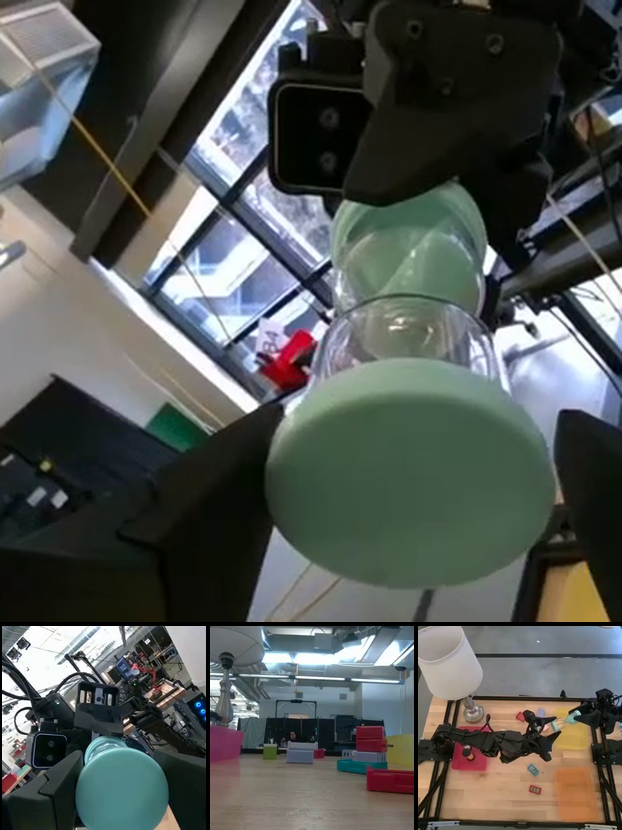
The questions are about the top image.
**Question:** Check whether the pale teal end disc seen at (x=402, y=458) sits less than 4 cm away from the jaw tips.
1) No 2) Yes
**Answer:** 2

